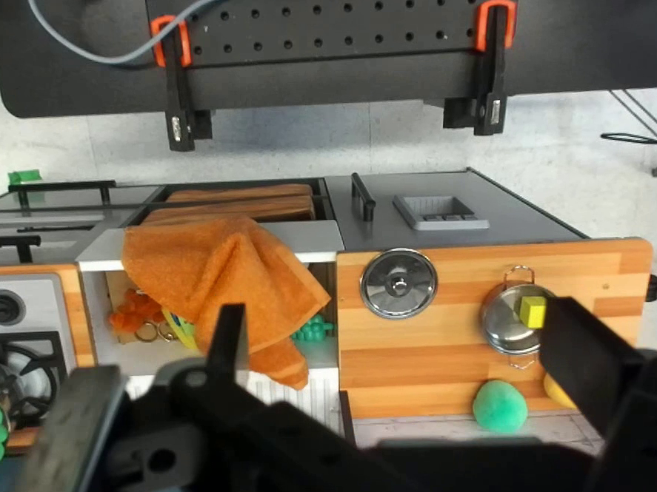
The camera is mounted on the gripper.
If a sheet were pulled sideways across the picture so it covered the lid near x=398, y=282 before the plain green ball, which side would it come from, right or left?
Answer:
Left
Leave the rightmost of the two items and take the other. Which one gets taken, the plain green ball or the lid?
Answer:
The lid
The small pot near x=513, y=339 would fall on which page of a book spread, right or left, if the image is printed mirrored?
Answer:
Left
